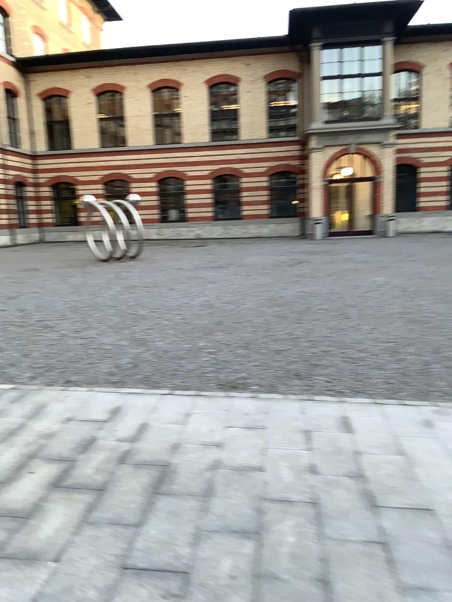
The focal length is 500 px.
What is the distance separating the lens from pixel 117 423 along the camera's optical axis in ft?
12.1

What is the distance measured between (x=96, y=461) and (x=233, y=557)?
3.98 feet

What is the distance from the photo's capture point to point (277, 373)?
4805 mm

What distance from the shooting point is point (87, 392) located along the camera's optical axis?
14.2 ft

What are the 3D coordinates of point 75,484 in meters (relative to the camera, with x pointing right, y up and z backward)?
(-0.86, -1.09, -2.86)

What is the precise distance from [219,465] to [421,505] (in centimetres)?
116

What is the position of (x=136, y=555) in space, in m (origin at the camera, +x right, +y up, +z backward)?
(-0.40, -1.19, -2.27)

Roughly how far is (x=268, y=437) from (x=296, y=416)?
0.45 meters

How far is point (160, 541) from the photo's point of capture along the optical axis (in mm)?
2371

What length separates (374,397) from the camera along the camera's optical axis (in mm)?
4258

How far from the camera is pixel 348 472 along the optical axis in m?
2.97

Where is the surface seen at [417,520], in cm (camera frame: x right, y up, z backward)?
(97, -114, -252)

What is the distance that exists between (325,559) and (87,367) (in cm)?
331

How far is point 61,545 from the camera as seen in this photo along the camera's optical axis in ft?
7.69

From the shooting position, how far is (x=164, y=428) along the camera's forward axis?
3611 mm

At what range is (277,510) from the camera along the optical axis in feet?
8.57
